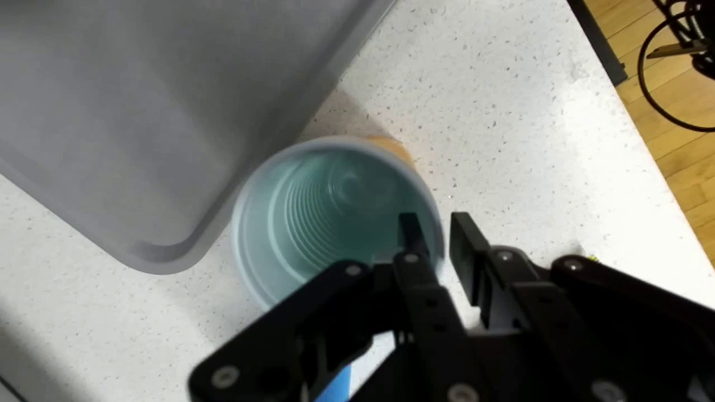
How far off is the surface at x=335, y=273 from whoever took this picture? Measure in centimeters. about 11.8 cm
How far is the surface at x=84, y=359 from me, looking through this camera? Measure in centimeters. about 40.4 cm
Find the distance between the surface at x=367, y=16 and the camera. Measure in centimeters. about 26.7 cm
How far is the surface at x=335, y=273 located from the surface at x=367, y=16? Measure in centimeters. about 20.5 cm
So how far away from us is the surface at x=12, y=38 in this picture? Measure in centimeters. about 31.0 cm
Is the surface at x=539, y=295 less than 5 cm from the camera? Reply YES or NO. NO
